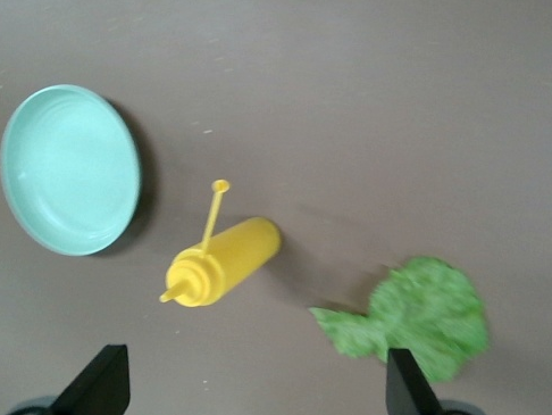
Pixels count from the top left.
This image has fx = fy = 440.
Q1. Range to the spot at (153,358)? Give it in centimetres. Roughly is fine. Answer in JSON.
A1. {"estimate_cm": 55}

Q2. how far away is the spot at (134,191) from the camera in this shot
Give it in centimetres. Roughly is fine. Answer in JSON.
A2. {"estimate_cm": 49}

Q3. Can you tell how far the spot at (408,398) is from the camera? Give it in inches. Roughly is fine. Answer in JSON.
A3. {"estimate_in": 5}

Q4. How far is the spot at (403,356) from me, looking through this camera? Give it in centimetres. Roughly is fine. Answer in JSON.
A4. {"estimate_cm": 14}

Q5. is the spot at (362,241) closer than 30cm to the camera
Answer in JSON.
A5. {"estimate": false}

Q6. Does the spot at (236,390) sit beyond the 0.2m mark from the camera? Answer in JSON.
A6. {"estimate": true}

